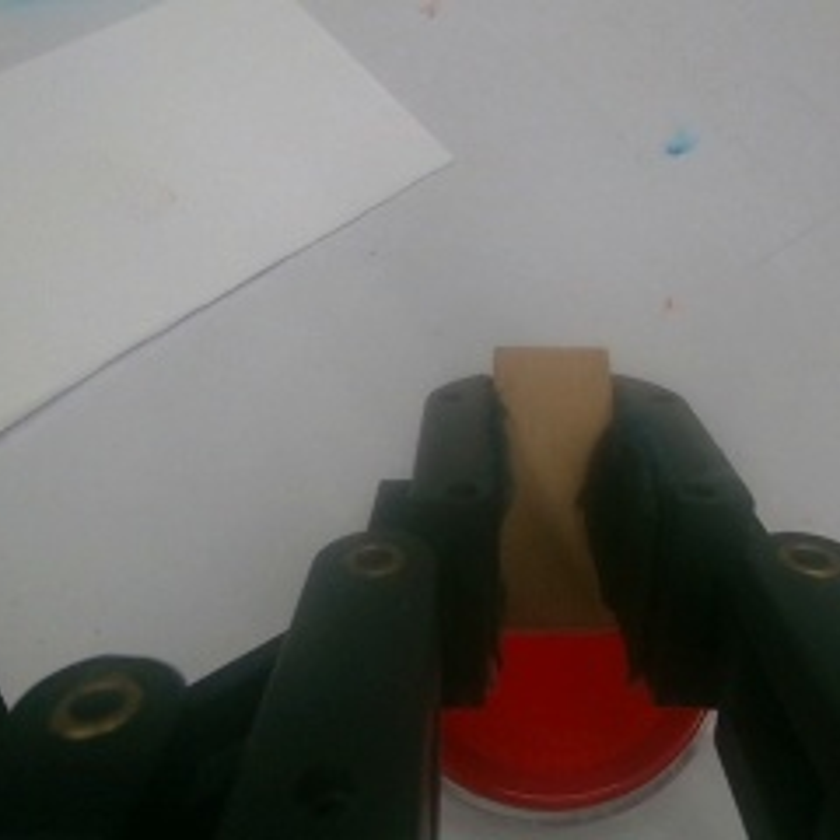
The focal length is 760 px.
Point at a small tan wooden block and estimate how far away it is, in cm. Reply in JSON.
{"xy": [554, 383], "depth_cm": 10.1}
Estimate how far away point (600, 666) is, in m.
0.155
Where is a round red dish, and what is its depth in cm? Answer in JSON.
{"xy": [568, 740], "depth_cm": 14.9}
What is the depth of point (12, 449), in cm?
17.6
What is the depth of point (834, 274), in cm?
22.1
